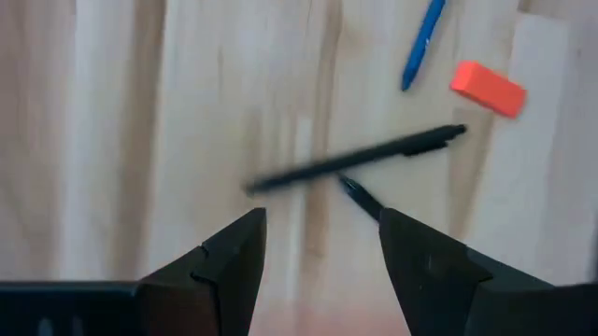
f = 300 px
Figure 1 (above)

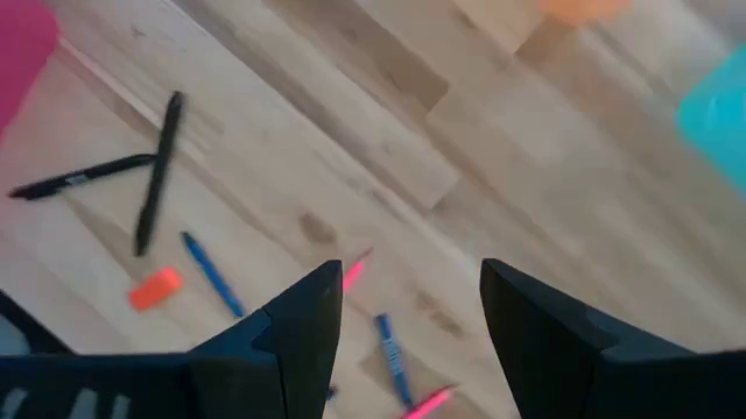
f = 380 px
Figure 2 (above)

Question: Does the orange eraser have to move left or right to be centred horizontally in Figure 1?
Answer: left

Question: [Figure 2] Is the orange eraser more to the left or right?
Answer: left

